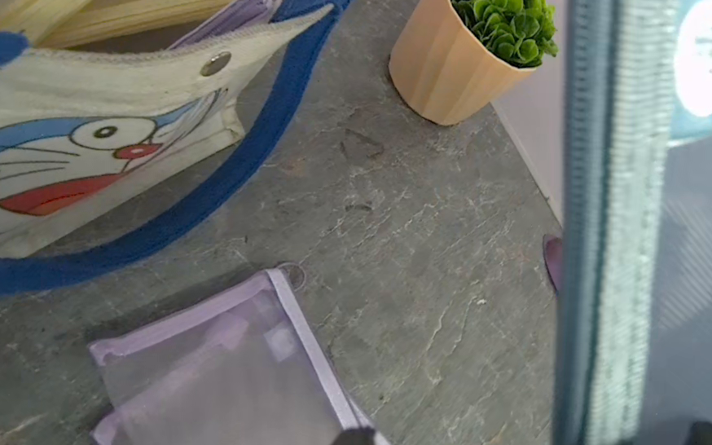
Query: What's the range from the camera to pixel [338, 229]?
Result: Pixel [338, 229] sits about 0.476 m away.
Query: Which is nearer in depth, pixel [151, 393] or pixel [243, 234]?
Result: Pixel [151, 393] is closest.
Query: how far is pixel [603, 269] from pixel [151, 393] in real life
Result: Estimated: 0.338 m.
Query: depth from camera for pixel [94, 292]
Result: About 0.377 m from the camera.
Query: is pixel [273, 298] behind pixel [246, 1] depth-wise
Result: Yes.
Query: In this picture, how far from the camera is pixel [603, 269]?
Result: Depth: 0.064 m.
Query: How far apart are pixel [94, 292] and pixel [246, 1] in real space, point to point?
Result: Roughly 0.208 m in a straight line.
